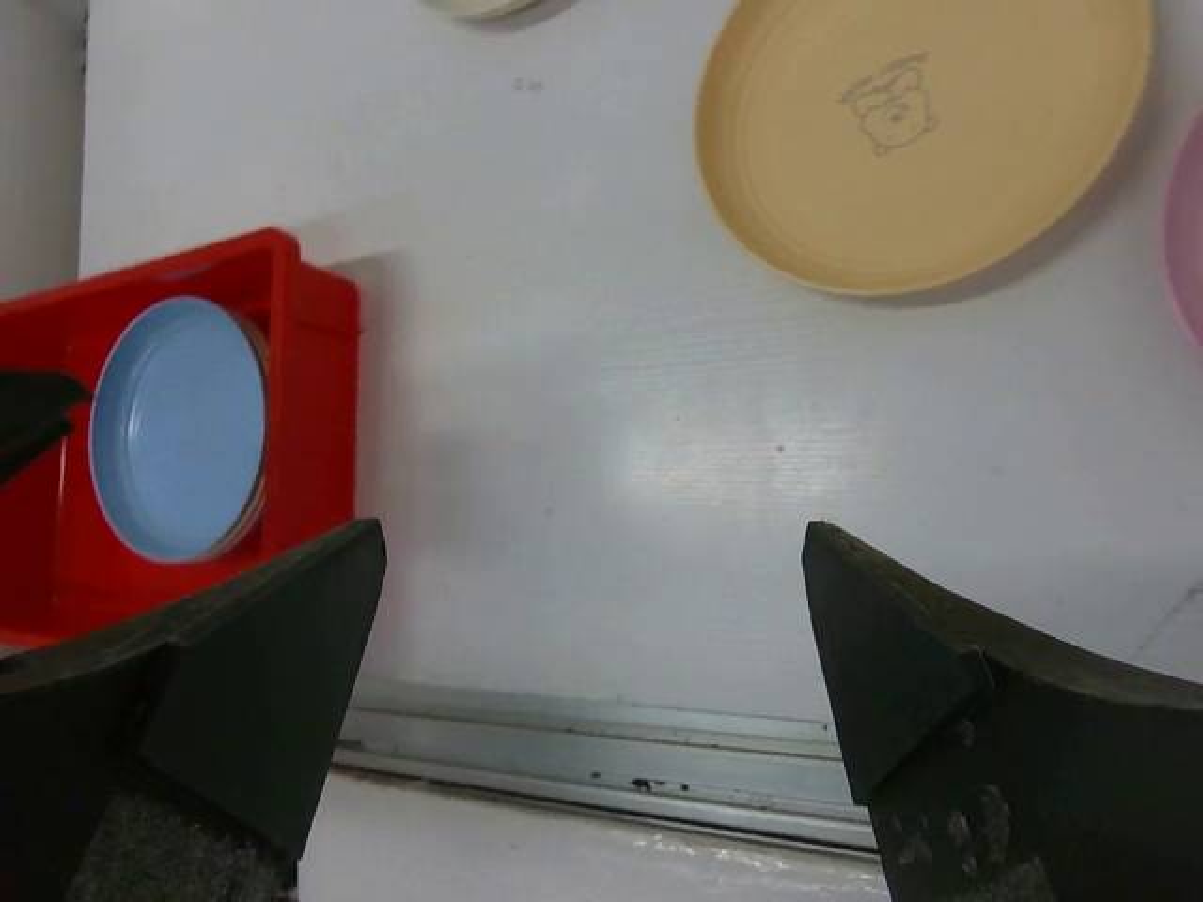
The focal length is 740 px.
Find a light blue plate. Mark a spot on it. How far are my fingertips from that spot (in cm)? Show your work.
Where the fingertips would meet: at (589, 540), depth ≈ 14.9 cm
Light blue plate: at (181, 429), depth ≈ 58.0 cm
Forward = object depth − fingertip depth = 58.0 − 14.9 = 43.1 cm
Right of the fingertips ≈ -34.1 cm
Down from the fingertips ≈ -3.2 cm
Straight-line distance = √(forward² + right² + down²) = √(43.1² + (-34.1)² + (-3.2)²) = 55.1 cm
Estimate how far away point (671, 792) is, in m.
0.41
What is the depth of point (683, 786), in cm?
40.2
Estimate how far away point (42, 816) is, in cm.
6.4
